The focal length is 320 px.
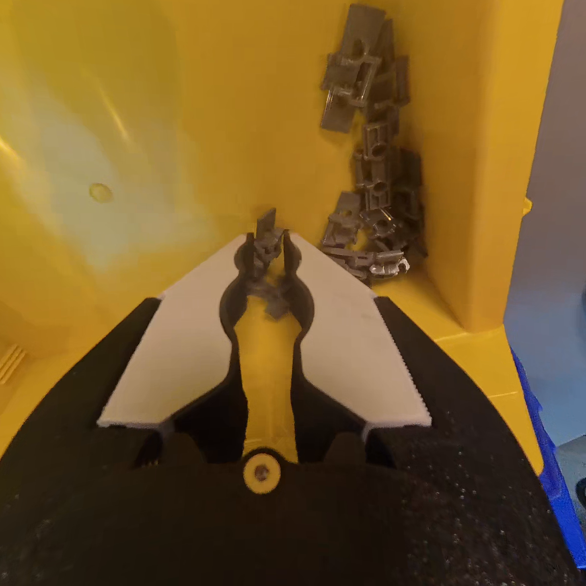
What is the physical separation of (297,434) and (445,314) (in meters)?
0.084

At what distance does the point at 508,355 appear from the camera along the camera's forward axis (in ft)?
0.451

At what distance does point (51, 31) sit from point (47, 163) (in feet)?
0.163

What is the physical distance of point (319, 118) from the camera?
12.3 centimetres

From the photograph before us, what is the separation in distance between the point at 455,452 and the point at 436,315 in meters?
0.100

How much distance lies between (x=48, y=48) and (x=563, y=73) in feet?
0.610

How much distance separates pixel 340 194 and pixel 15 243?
6.41 inches

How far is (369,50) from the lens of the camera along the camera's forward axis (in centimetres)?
10.3

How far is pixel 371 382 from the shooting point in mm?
75

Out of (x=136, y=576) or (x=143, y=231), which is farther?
(x=143, y=231)

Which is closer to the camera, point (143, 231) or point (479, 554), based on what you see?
point (479, 554)

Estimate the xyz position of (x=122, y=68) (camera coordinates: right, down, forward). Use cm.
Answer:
(-6.1, -8.0, 10.5)

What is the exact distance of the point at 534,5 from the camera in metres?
0.067

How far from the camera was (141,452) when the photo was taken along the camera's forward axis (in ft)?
0.195

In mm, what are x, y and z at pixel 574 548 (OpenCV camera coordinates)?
(202, 182, 264)

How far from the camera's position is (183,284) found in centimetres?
9.9

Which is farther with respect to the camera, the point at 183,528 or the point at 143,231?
the point at 143,231

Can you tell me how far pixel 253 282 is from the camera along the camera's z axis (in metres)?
0.169

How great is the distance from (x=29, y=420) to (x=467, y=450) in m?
0.084

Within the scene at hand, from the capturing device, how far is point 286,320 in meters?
0.177

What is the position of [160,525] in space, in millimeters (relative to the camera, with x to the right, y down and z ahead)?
(-19, 33, 48)
